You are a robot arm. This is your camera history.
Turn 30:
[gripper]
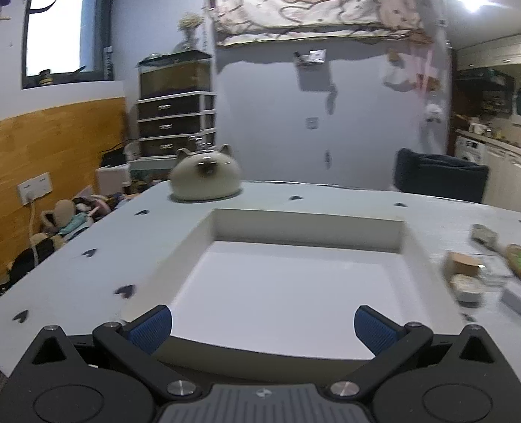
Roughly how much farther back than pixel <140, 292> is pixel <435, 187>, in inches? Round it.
About 21 in.
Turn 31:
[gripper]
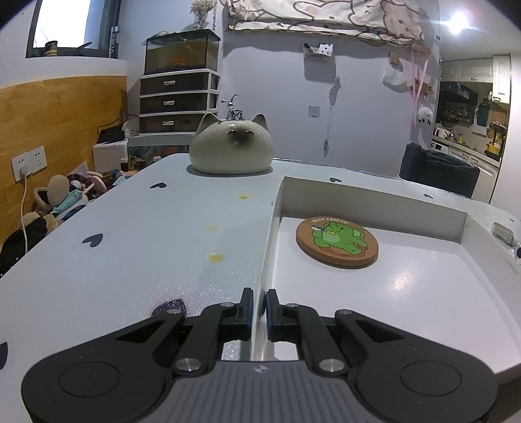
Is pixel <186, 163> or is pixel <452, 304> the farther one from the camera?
Pixel <186, 163>.
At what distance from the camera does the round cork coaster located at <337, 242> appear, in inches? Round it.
About 10 in.
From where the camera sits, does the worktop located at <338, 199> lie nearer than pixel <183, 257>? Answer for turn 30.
No.
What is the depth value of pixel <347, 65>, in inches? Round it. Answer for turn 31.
About 35 in.
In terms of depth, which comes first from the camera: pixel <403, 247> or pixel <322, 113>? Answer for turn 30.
Pixel <403, 247>.
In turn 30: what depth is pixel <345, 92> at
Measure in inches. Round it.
About 46 in.
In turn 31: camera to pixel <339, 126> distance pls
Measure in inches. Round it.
About 42 in.
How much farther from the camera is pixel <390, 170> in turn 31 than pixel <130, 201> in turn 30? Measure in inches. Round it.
18 in.
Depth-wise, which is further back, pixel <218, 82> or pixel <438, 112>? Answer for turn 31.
Pixel <438, 112>.
